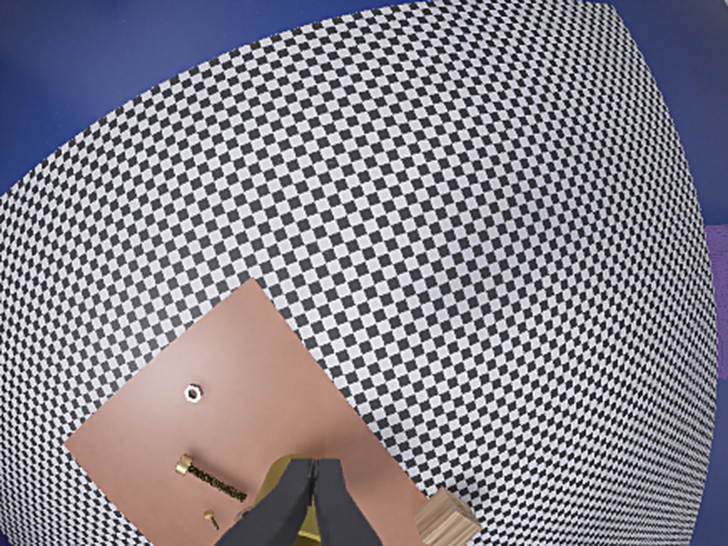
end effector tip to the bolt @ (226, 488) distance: 17.8 cm.
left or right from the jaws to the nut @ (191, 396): Left.
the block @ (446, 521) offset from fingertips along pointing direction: 11.9 cm.
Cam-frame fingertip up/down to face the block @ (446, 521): Down.
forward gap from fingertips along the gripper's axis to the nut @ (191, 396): 13.0 cm.
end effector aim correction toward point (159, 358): Left 13.8 cm, up 3.5 cm.
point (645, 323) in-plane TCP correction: Right 34.3 cm, up 6.4 cm.
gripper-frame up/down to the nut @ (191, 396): Up 0.4 cm.
